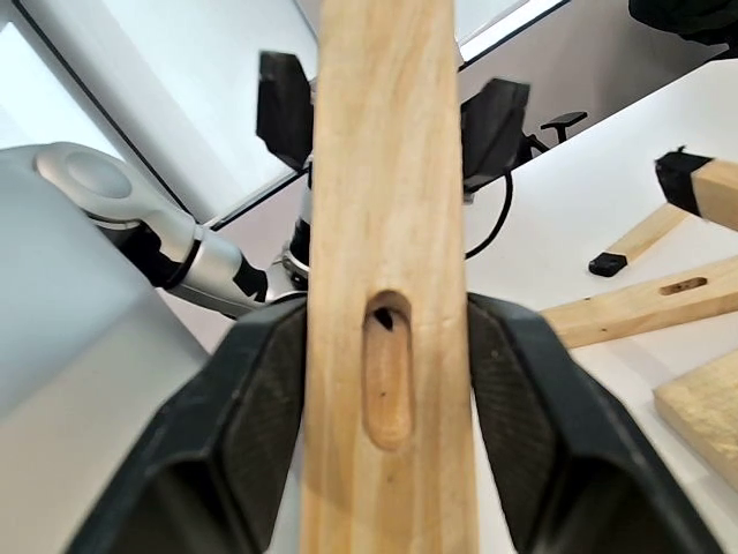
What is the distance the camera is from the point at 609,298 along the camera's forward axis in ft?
0.956

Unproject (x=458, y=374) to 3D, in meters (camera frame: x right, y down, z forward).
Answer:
(0.020, 0.019, 0.083)

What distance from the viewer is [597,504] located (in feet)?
0.172

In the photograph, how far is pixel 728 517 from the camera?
16.2 centimetres

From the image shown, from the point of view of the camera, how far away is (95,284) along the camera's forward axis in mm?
180

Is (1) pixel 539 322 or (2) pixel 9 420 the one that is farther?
(2) pixel 9 420

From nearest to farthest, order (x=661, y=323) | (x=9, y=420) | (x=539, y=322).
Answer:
(x=539, y=322)
(x=9, y=420)
(x=661, y=323)

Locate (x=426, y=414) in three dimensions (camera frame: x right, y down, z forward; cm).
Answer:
(1.2, 2.8, 8.2)

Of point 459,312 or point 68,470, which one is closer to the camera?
point 459,312

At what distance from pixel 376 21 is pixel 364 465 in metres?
0.118

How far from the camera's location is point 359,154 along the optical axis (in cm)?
9.3

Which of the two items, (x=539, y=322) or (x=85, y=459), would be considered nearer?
(x=539, y=322)

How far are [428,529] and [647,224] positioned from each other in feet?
1.303

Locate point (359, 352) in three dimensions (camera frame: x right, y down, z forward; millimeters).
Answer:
(-3, 14, 83)

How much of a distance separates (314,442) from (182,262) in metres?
0.301

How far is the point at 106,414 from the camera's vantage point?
0.162 meters

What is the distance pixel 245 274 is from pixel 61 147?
177mm

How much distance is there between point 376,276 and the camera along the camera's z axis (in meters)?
0.086

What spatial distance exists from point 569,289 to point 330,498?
0.343 m

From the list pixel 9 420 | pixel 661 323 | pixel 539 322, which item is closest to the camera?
pixel 539 322

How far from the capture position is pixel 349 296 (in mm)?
86

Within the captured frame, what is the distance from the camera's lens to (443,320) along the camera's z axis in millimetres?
84

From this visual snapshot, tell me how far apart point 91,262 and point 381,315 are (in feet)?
0.589
